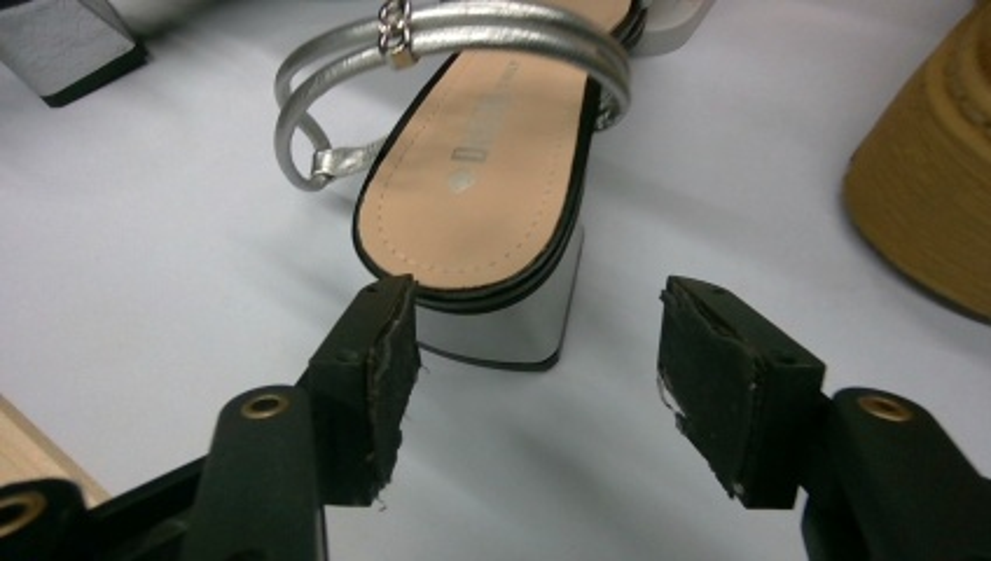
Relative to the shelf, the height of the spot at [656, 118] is 0 mm.
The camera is 148 mm above the shelf.
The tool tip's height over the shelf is 45 mm.
